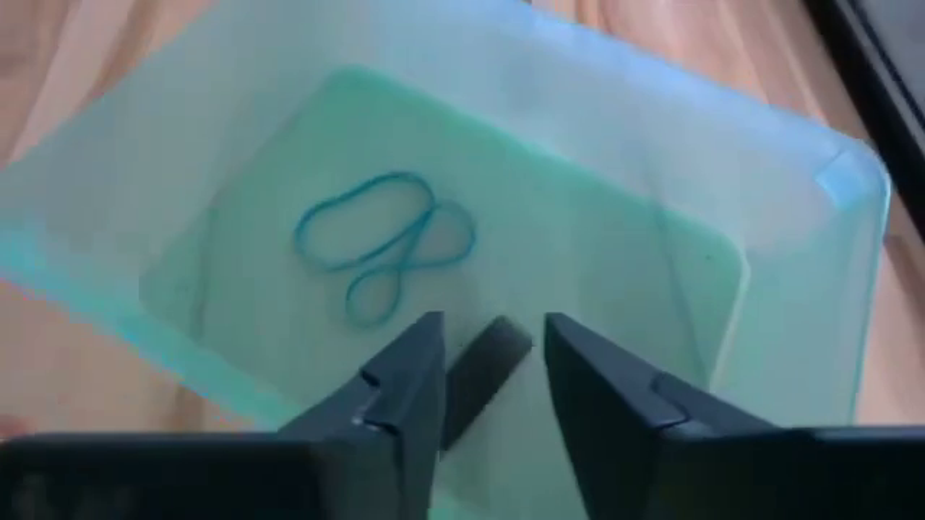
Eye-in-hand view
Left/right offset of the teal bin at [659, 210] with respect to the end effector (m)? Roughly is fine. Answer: right by 0.09m
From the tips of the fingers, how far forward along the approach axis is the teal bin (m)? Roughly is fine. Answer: roughly 0.13m
